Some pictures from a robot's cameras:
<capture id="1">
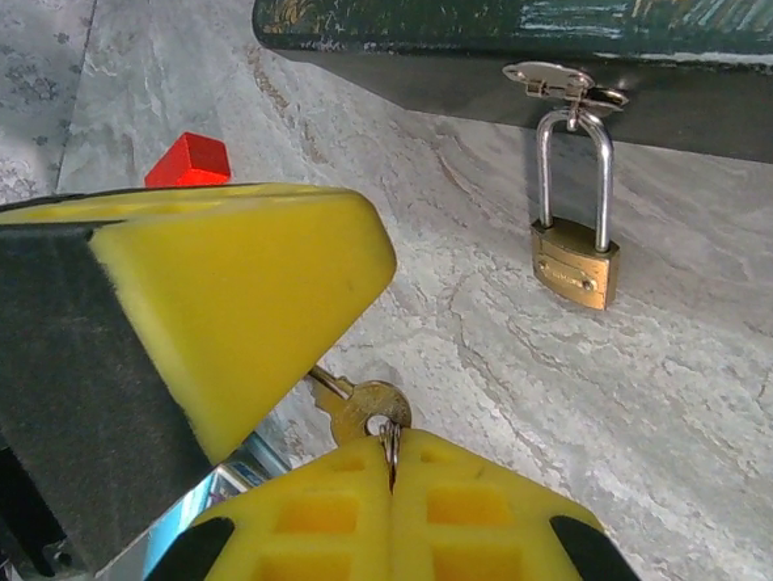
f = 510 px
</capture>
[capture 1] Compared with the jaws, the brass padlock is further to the right in the image.
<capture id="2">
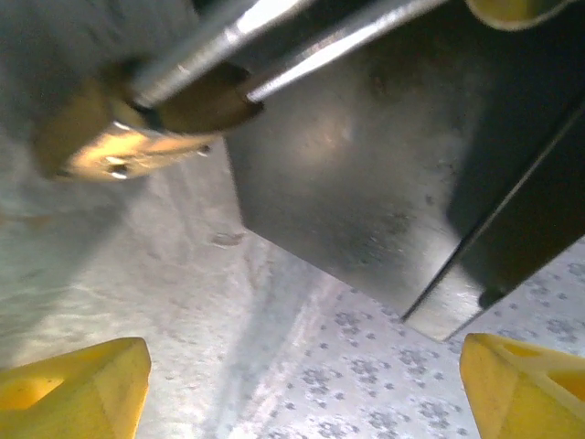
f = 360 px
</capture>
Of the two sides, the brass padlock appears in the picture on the left.
